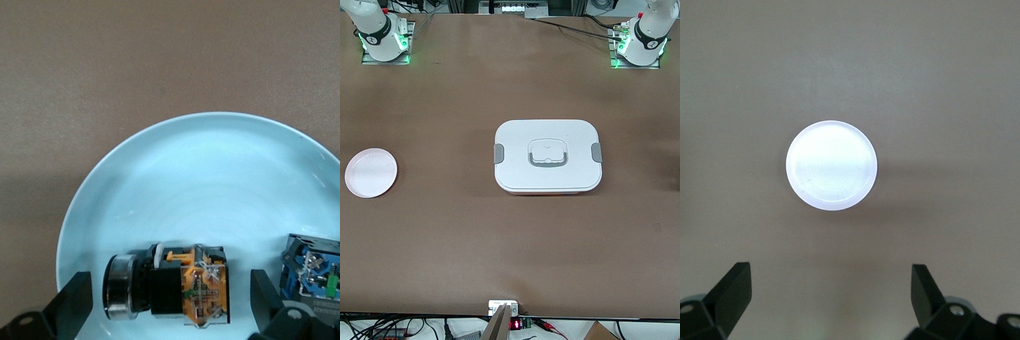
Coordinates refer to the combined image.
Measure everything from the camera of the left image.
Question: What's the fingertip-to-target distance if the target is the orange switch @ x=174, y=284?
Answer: About 2.4 cm.

